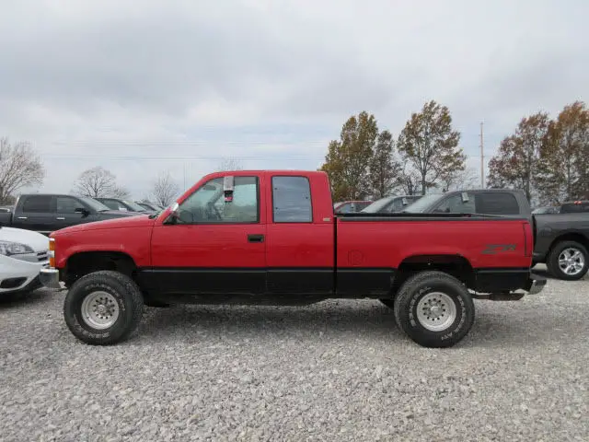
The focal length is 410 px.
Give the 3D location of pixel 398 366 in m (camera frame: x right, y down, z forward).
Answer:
(0.93, 1.30, 3.64)

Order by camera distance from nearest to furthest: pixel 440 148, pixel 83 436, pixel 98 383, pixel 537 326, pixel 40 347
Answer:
pixel 83 436
pixel 98 383
pixel 40 347
pixel 537 326
pixel 440 148

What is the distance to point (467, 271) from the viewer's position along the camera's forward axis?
439 centimetres

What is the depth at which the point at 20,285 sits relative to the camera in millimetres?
5422

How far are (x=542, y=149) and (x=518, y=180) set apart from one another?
8.84ft

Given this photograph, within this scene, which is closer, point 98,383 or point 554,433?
point 554,433

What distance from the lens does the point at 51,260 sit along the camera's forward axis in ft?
14.0

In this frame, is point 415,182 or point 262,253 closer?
point 262,253

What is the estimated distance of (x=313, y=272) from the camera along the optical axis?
4.11m

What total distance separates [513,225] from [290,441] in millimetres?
3055

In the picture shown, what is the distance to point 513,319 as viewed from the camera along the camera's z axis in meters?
5.13

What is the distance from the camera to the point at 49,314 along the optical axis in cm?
519

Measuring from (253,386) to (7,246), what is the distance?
14.1 ft

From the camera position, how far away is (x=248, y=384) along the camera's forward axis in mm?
3264

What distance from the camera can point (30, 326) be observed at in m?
4.70

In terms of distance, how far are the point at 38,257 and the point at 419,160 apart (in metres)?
29.7

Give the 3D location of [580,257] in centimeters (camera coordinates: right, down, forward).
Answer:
(541, 69, 770)

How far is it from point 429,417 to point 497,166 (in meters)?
33.4

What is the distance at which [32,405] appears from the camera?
2.92m

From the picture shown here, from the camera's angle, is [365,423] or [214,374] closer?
[365,423]

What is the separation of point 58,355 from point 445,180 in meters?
30.9

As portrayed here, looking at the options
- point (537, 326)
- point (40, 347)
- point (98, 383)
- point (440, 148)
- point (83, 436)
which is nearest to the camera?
point (83, 436)

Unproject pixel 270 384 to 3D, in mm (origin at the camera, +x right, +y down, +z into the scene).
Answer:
(-196, 1312, 3266)
